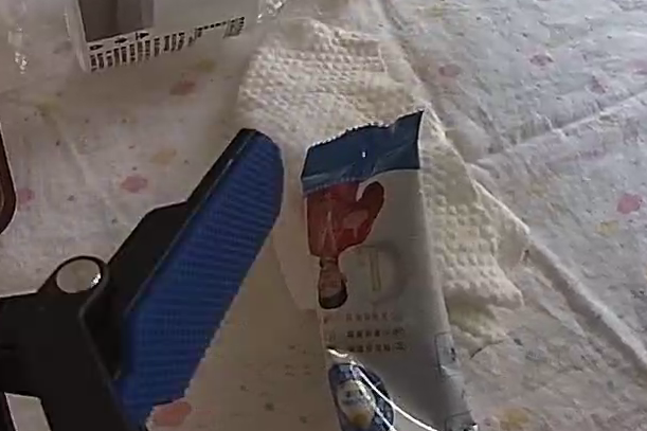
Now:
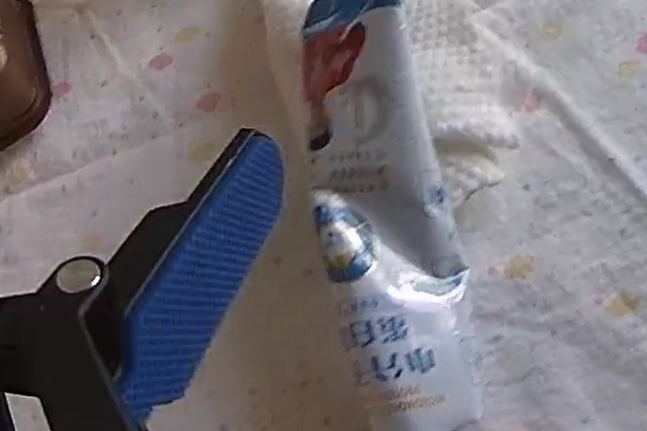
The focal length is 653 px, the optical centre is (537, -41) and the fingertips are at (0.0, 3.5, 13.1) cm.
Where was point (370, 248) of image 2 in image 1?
[387, 407]
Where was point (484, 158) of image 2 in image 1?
[485, 317]
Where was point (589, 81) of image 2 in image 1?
[574, 239]
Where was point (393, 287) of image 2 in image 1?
out of view
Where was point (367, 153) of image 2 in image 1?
[384, 314]
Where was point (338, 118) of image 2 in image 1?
[354, 279]
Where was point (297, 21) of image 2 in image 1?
[294, 166]
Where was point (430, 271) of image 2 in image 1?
[444, 428]
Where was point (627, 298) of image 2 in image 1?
out of view
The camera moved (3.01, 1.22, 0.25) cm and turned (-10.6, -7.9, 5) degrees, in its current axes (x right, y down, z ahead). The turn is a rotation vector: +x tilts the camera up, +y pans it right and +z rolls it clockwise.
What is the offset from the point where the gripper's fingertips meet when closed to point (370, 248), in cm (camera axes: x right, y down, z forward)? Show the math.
Match in image 1: (387, 407)
Lens distortion: noticeable, but triangulation still works here
Without the rotation = (387, 407) rotated by (10.6, 7.9, -5) degrees = (519, 248)
Shift in x = 519 - 370 = 149 px
Pixels from centre = 519 - 537 = -18 px
Depth = (focal length × move right - pixels from centre × move ahead) / shift = (653 × 3.01 - (-18) × 0.25) / 149 = (1965.53 - (-4.5)) / 149 = 1970.03 / 149 = 13.2 cm
Right of the camera ≈ -3.7 cm
Down from the camera ≈ 6.4 cm
Offset = (right, down, depth) - fingertips = (-3.7, 6.4, 13.2) - (0.0, 3.5, 13.1) = (-3.7, 2.9, 0.1) cm
Would the fingertips close on that exact spot? no
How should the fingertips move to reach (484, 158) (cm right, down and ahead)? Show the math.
Match in image 1: (485, 317)
Lens distortion: noticeable, but triangulation still works here
Without the rotation = (485, 317) rotated by (10.6, 7.9, -5) degrees = (600, 172)
Shift in x = 600 - 484 = 116 px
Pixels from centre = 600 - 537 = 63 px
Depth = (focal length × move right - pixels from centre × move ahead) / shift = (653 × 3.01 - 63 × 0.25) / 116 = (1965.53 - 15.75) / 116 = 1949.78 / 116 = 16.8 cm
Right of the camera ≈ -1.4 cm
Down from the camera ≈ 5.3 cm
Offset = (right, down, depth) - fingertips = (-1.4, 5.3, 16.8) - (0.0, 3.5, 13.1) = (-1.4, 1.8, 3.7) cm
Would the fingertips close on that exact spot? no
